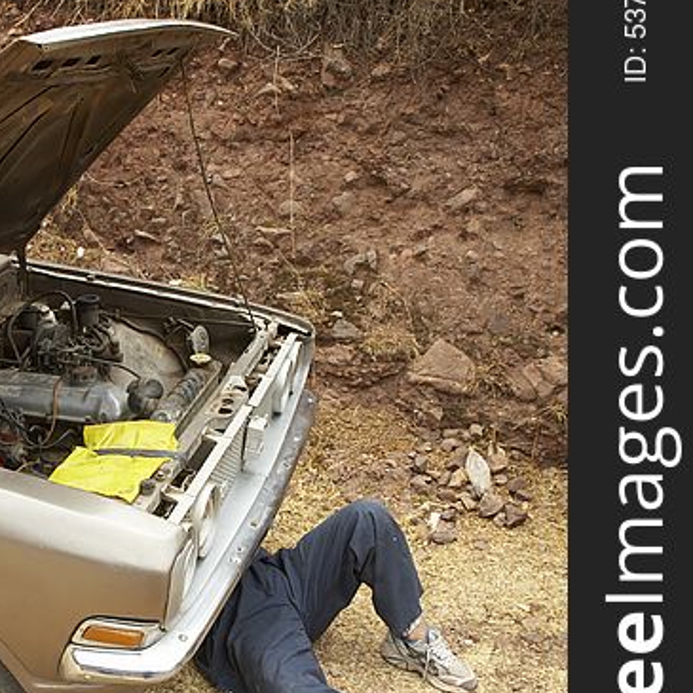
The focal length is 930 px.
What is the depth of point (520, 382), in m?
5.096
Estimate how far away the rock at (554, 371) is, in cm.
511.3
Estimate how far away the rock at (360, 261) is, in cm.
565.2
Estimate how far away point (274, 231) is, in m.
5.855
